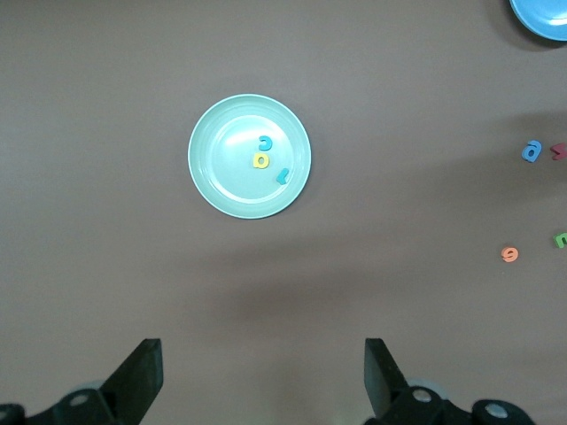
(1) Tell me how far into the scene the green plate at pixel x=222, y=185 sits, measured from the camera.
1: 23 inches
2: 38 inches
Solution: 1
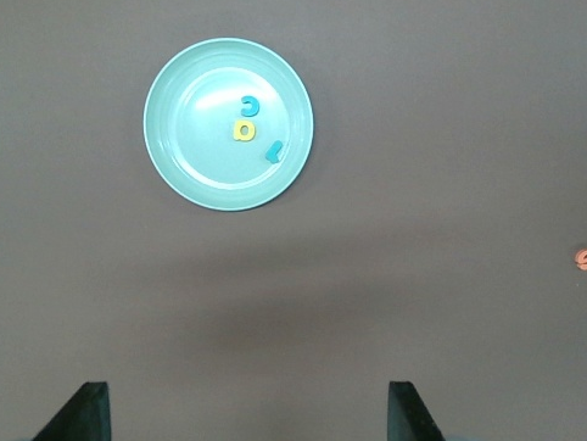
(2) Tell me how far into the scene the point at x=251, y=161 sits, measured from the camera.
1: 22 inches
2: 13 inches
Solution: 1
